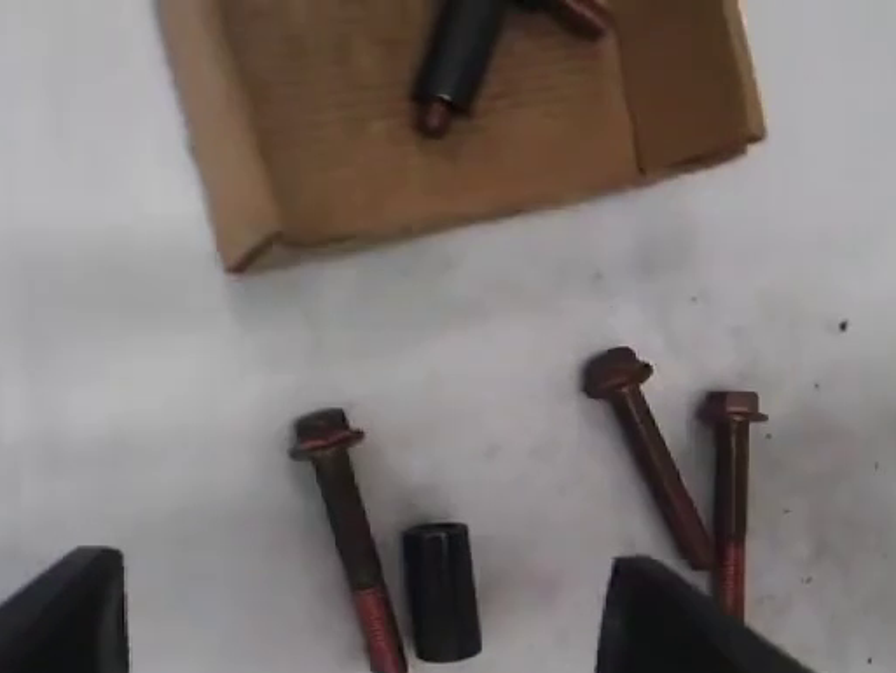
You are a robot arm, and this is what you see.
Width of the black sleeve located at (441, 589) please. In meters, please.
0.017
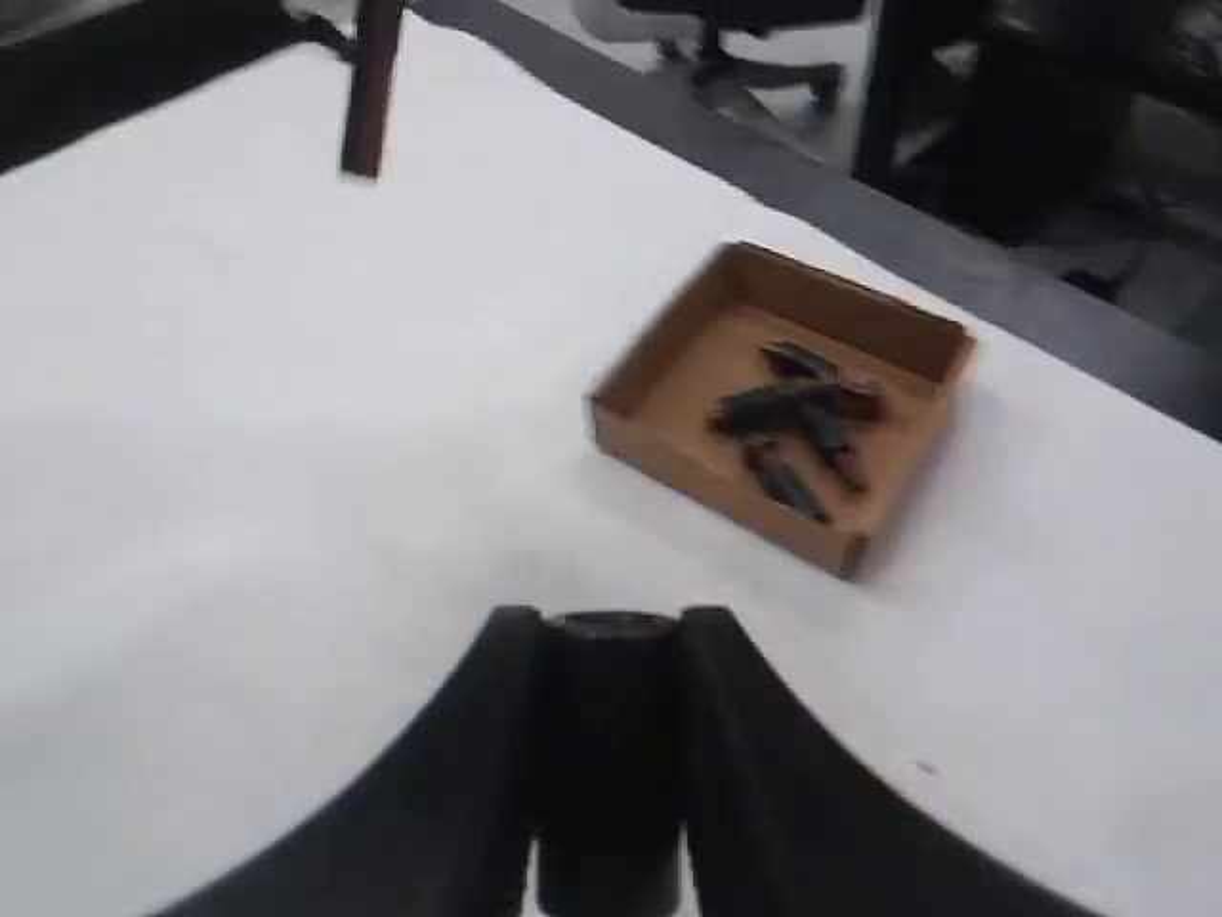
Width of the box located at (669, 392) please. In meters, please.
0.163
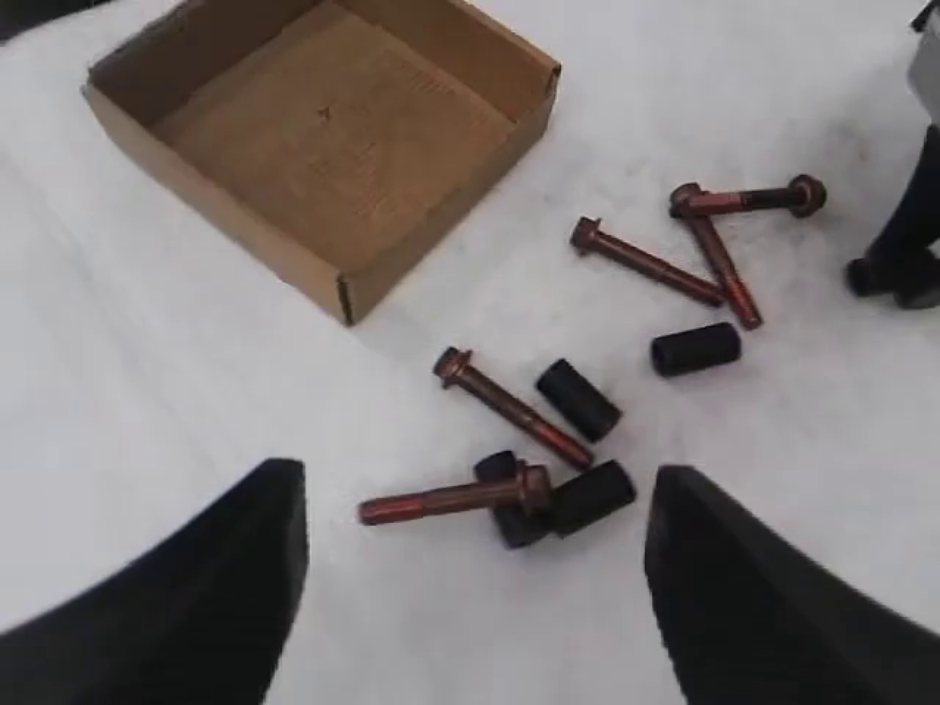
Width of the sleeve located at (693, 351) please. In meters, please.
0.017
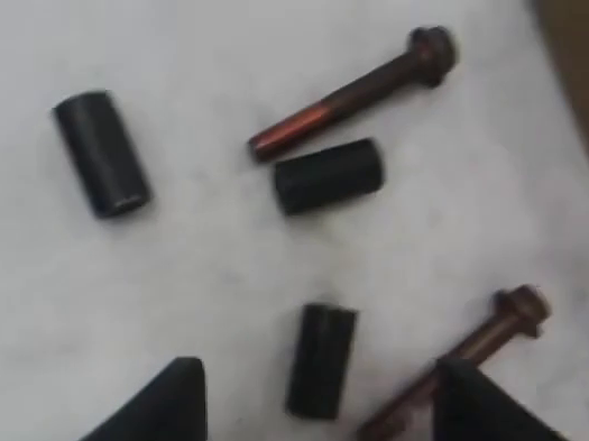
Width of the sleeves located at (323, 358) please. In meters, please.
0.017
